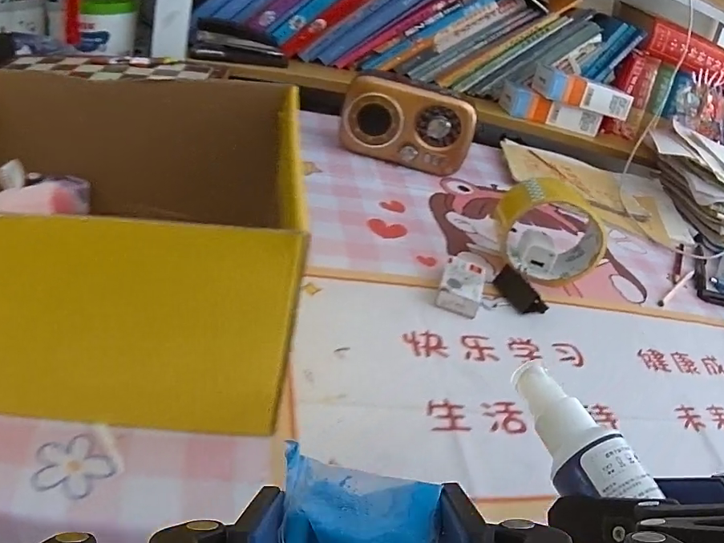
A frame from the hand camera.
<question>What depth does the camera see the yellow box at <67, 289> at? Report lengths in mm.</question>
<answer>220mm</answer>
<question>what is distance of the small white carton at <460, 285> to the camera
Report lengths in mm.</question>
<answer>420mm</answer>
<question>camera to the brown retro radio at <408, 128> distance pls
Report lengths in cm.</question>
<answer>57.8cm</answer>
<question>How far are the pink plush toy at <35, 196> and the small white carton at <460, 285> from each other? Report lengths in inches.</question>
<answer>11.2in</answer>
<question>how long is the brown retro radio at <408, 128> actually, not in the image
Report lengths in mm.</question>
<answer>138mm</answer>
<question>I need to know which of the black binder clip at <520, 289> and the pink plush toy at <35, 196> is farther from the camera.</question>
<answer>the black binder clip</answer>
